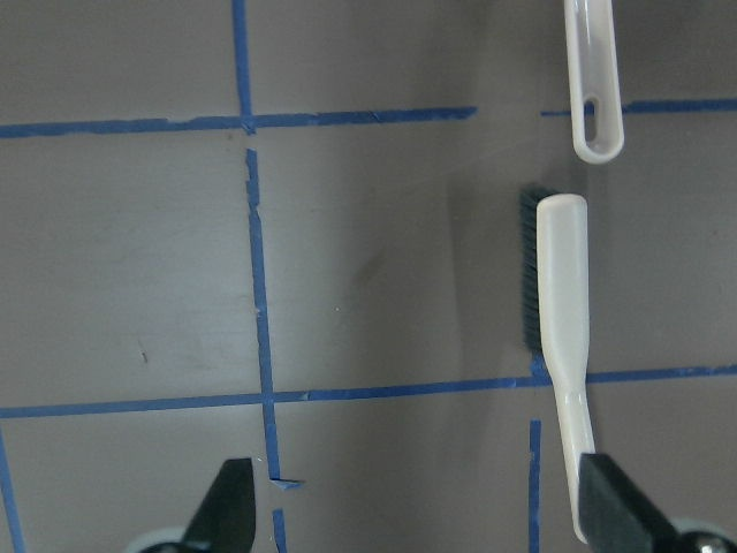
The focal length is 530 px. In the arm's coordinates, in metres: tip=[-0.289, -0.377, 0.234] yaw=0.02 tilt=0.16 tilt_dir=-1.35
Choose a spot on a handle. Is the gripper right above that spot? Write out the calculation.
Handle: pixel (590, 22)
Going straight down, the gripper lands at: (379, 268)
Error right in the image ≈ 0.141 m
Error up in the image ≈ 0.163 m
Image right, in the arm's axes = (cos(yaw), sin(yaw)) = (cos(0.02), sin(0.02)) = (1.000, 0.020)
Image up, in the arm's axes = (-sin(yaw), cos(yaw)) = (-0.020, 1.000)
Move = error right × image right + error up × image up = 0.141 × (1.000, 0.020) + 0.163 × (-0.020, 1.000) = (0.138, 0.166) m
New position = tip + move = (-0.289, -0.377) + (0.138, 0.166) = (-0.151, -0.211) m
Distance to move = √(0.138² + 0.166²) = 0.216 m
Lined up (within 0.02 m)? 0.216 ≥ 0.02, so no
